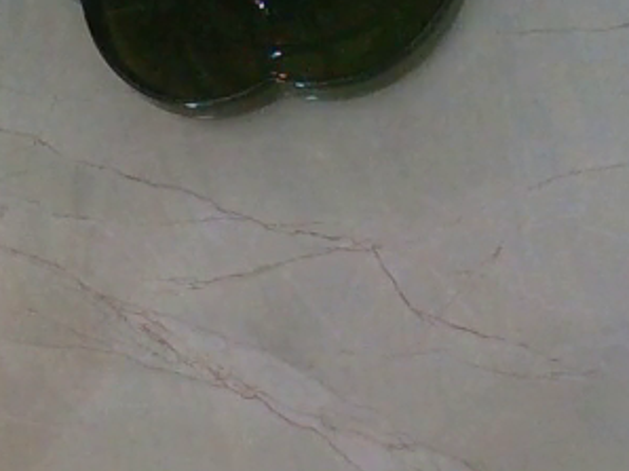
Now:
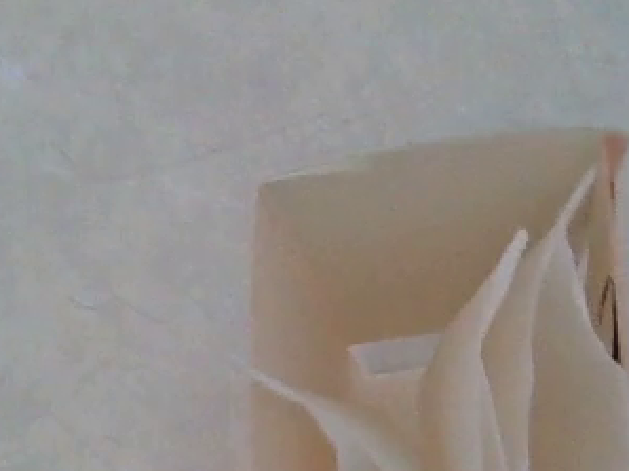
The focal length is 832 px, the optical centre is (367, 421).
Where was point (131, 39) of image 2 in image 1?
out of view
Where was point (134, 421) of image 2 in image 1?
out of view
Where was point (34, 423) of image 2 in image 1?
out of view
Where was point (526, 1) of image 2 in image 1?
out of view
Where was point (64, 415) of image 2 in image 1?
out of view
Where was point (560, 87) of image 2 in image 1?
out of view
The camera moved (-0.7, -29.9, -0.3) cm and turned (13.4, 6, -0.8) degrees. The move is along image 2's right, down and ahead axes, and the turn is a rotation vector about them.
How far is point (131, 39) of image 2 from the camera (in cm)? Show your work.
Same point in image 1: out of view, so can't triangulate
Depth: about 25.2 cm
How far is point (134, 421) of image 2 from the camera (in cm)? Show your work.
Same point in image 1: out of view, so can't triangulate
Depth: about 23.0 cm
